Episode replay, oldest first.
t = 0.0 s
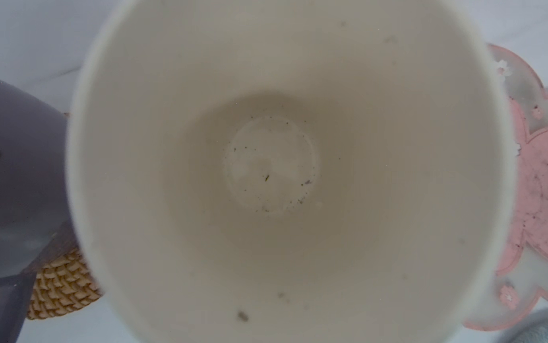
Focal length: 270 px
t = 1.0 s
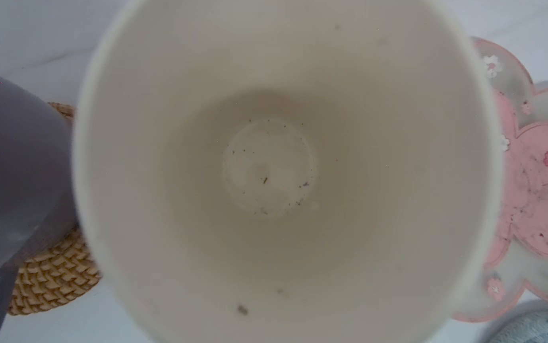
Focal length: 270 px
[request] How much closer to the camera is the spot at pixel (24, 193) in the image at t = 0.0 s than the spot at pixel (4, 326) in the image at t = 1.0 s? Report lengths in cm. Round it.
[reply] 5
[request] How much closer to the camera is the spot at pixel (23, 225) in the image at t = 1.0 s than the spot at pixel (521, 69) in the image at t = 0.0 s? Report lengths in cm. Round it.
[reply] 6
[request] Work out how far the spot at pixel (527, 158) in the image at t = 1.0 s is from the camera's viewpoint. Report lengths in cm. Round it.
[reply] 16
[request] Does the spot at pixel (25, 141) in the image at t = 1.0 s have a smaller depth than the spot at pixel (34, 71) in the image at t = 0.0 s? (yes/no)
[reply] yes
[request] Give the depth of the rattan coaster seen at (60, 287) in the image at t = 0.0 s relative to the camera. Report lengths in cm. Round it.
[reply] 15
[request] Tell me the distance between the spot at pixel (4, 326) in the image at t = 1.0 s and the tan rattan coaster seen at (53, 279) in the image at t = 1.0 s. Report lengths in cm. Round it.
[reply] 3
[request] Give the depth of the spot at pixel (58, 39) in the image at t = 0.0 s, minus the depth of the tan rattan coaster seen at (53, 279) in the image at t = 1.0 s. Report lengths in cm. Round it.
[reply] 2
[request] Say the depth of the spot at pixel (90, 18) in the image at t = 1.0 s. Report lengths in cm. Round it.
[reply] 16
